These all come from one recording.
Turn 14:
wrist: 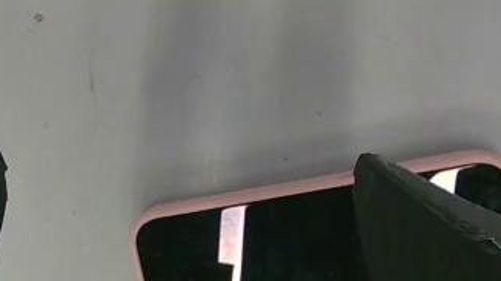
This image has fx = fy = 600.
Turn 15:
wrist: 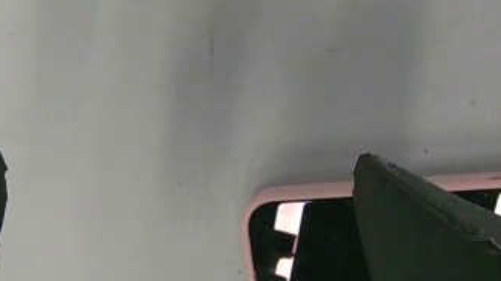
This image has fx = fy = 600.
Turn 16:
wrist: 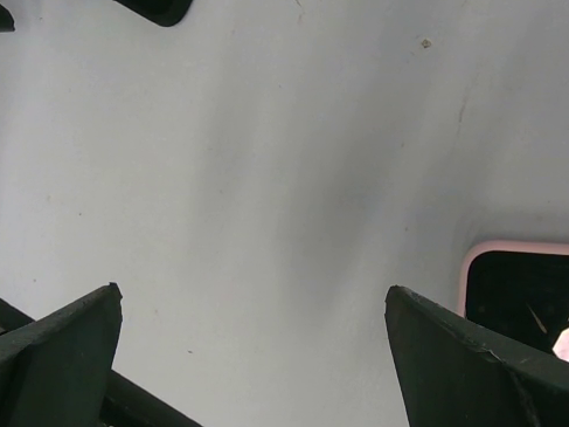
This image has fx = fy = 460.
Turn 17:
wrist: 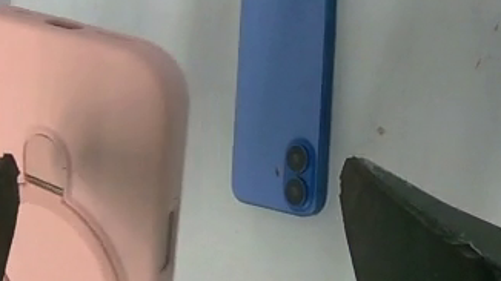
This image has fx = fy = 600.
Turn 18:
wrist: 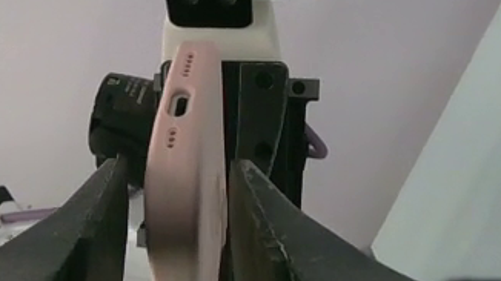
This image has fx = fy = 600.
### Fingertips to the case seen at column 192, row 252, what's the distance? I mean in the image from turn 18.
Around 2.1 centimeters.

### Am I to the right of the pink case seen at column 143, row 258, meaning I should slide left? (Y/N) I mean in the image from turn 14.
Y.

